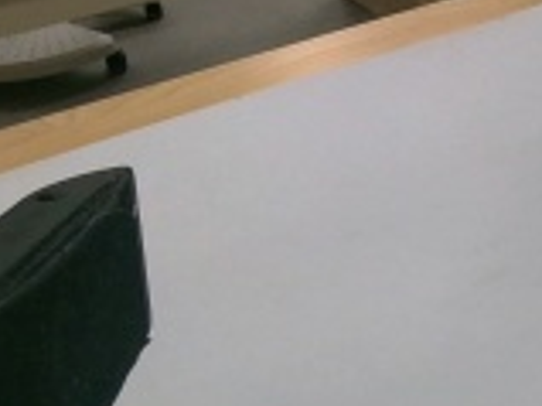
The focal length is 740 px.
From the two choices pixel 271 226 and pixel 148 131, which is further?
pixel 148 131

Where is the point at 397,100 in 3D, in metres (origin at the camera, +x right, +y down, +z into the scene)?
(0.075, -0.061, 0.432)

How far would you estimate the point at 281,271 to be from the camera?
0.329 m

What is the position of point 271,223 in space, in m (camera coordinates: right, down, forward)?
(0.002, 0.009, 0.358)

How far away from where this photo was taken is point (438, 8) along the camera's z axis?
57.5 centimetres

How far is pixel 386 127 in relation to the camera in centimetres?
41.0

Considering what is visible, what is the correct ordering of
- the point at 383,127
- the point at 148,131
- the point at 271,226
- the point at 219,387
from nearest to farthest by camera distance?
the point at 219,387 → the point at 271,226 → the point at 383,127 → the point at 148,131

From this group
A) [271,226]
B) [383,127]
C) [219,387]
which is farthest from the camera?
[383,127]

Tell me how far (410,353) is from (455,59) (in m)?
0.245

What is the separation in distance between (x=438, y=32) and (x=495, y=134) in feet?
0.581

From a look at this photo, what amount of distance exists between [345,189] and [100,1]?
1.177 metres

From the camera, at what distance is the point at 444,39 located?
1.603ft

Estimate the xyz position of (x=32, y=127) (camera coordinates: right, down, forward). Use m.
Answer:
(-0.151, -0.050, 0.515)

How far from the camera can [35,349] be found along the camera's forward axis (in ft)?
0.246

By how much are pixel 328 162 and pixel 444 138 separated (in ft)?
0.212

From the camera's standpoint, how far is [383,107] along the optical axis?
42.7 cm

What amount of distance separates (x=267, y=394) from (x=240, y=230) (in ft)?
0.322

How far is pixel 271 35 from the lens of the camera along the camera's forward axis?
6.512 ft

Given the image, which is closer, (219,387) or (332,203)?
(219,387)

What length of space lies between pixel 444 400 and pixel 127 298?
19.2cm

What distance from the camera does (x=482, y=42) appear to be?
47.5cm

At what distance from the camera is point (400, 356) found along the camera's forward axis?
279 mm

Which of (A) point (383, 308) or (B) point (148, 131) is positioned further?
(B) point (148, 131)
